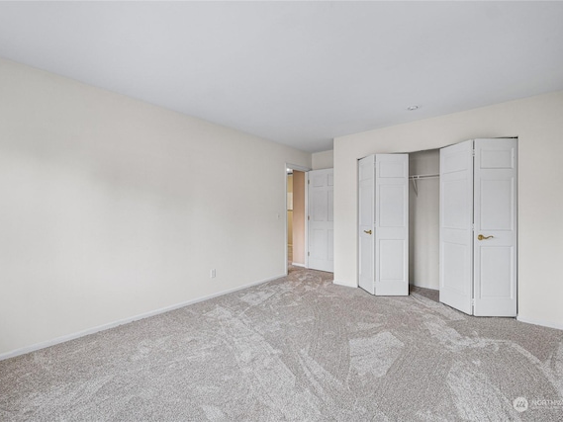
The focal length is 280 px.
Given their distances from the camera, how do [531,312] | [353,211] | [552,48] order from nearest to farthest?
[552,48]
[531,312]
[353,211]

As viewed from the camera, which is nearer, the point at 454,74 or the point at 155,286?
the point at 454,74

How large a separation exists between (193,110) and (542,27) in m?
3.24

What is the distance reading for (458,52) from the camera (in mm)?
2268

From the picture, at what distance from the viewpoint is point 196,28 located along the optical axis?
1880 mm

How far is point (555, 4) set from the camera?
69.5 inches

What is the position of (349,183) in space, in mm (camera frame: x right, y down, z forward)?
(1115, -456, 4592)

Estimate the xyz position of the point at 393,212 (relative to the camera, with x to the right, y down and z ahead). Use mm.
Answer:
(1624, 29, 4098)

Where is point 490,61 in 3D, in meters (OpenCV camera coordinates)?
(1.77, -1.27, 2.42)

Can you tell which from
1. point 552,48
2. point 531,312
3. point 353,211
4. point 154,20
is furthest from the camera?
point 353,211

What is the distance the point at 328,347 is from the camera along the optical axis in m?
2.54

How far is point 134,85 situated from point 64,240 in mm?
1671

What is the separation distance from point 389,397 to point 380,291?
236 cm

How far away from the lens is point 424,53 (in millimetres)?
2269

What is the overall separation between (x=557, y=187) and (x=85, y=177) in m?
4.89

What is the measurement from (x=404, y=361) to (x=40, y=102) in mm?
3889

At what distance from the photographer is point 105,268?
2.82m

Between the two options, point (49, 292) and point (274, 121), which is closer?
point (49, 292)

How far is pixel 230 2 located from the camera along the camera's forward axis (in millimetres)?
1657

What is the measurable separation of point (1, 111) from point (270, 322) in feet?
10.4

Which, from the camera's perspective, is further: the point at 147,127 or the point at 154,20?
the point at 147,127

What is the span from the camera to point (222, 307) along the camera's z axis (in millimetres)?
3511

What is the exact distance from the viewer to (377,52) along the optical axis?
7.35ft
